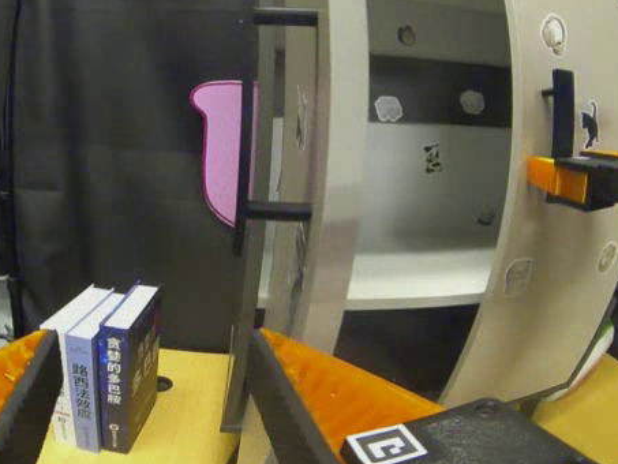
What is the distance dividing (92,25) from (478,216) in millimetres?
779

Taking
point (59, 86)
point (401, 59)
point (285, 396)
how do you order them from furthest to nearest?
point (401, 59)
point (59, 86)
point (285, 396)

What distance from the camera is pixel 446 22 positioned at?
26.02 inches

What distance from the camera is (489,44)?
68.5 centimetres

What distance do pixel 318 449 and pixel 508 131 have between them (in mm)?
777

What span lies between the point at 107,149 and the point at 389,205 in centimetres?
48.6

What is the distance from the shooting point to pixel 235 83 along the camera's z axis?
664 mm

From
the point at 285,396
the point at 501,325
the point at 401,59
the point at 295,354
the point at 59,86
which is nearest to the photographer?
the point at 285,396

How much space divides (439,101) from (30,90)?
0.69 meters

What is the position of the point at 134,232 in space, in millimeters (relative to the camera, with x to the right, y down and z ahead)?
(-298, 7, 712)

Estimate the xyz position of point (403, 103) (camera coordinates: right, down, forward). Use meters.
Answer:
(0.165, -0.225, 0.681)

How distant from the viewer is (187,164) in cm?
69.4

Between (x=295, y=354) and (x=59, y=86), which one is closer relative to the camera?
(x=295, y=354)

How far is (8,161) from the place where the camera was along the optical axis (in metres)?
0.58

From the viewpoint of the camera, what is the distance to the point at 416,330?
765 mm

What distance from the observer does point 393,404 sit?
11.4 centimetres

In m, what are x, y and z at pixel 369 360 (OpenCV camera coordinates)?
(0.108, 0.232, 0.671)

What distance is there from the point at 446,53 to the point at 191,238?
57.0 centimetres

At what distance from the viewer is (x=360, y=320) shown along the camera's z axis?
787 mm

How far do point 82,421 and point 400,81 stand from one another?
73.9 cm

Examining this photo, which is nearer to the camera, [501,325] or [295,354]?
[295,354]

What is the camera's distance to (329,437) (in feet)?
0.32

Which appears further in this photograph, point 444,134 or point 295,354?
point 444,134
